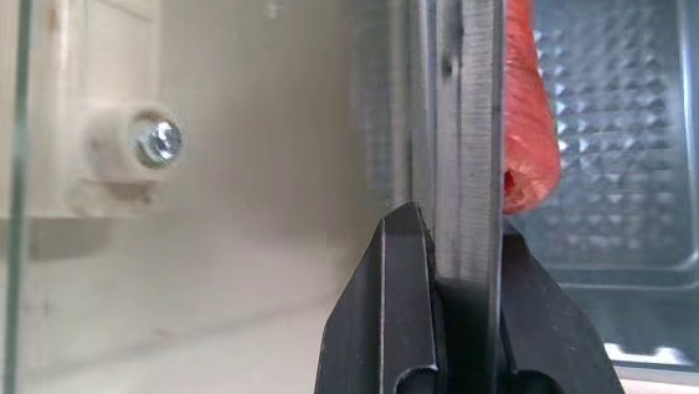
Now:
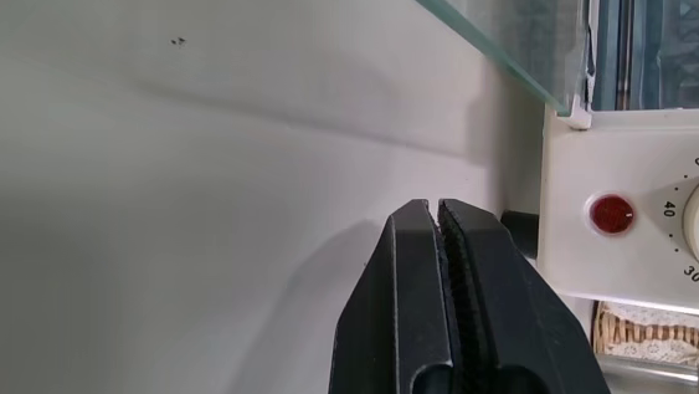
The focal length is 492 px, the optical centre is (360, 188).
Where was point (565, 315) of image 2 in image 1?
on the gripper
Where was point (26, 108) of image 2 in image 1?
out of view
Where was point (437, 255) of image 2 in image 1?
on the gripper
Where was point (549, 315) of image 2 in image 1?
on the gripper
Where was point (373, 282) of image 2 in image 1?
on the gripper
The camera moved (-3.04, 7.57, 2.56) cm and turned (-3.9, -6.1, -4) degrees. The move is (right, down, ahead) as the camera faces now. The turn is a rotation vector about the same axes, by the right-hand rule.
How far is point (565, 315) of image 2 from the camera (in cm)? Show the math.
Same point in image 1: it moves with the camera, so can't triangulate
Depth by eye ≈ 6.5 cm
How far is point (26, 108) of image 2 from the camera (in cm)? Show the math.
Same point in image 1: out of view, so can't triangulate
Depth by eye ≈ 6.2 cm
